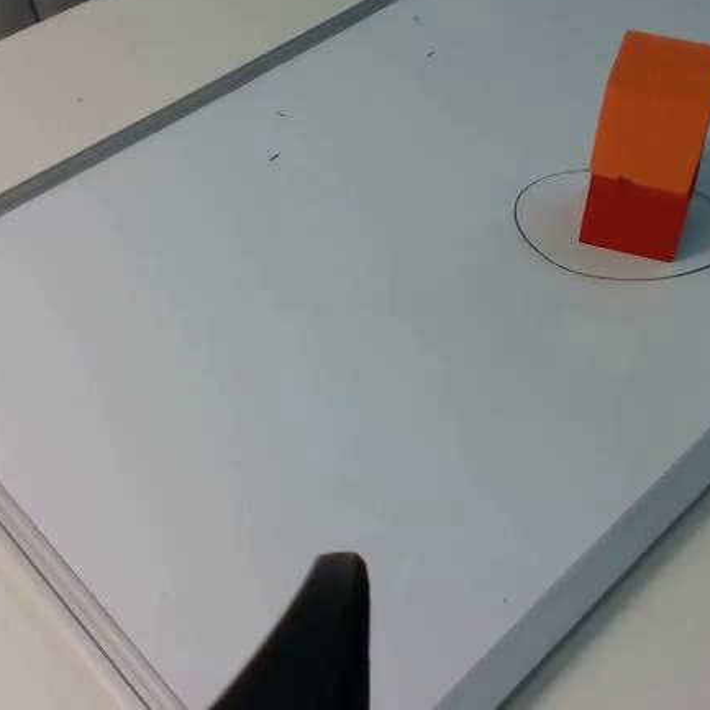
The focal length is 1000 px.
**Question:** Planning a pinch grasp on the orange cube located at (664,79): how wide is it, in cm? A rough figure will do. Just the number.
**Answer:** 5

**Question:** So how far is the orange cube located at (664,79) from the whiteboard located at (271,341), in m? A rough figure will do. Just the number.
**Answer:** 0.23

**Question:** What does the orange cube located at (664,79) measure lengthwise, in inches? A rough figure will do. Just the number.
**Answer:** 4

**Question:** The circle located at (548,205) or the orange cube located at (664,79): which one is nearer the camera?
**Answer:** orange cube

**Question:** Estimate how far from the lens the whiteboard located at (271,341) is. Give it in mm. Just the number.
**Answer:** 503

